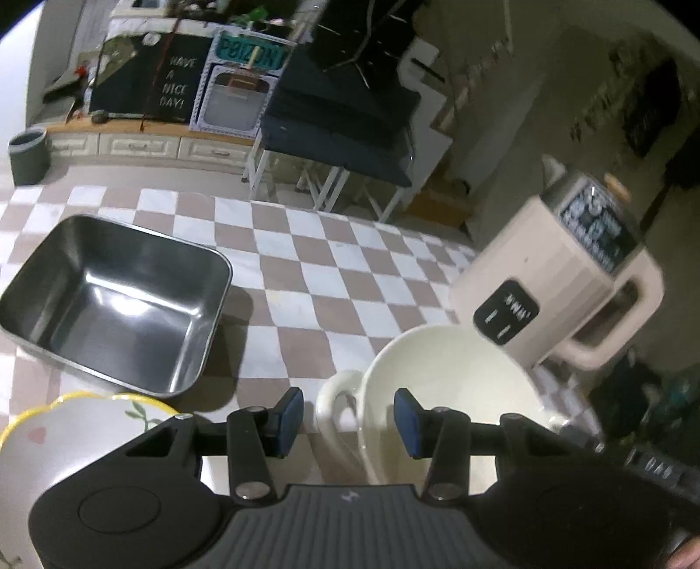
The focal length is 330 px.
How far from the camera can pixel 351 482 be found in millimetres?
182

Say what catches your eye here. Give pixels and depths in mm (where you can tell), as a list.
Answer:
- yellow-rimmed floral plate (57, 427)
- deep rectangular steel pan (118, 302): 183 mm
- cream cup (442, 385): 202 mm
- loop handle (335, 405)
- beige electric kettle (556, 280): 254 mm

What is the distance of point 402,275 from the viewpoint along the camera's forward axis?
1.136 feet

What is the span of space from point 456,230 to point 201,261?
8.726ft

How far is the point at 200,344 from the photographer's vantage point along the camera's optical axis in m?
0.177

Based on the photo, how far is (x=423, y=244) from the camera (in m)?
0.417

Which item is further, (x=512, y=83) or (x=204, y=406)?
(x=512, y=83)

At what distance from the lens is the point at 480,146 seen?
222.0 centimetres

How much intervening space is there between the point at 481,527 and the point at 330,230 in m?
0.325

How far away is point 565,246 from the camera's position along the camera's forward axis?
240 millimetres

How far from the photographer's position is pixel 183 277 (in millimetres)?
194

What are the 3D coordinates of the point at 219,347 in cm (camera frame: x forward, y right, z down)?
(20.2, -8.5, 1.9)

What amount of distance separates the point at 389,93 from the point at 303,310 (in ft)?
5.475

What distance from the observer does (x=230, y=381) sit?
191 millimetres

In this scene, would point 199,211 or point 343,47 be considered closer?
point 199,211

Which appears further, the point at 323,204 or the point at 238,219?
the point at 323,204

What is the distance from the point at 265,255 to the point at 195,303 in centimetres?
8.8

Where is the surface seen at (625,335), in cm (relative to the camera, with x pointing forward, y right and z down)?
(25.3, 29.2, 1.7)
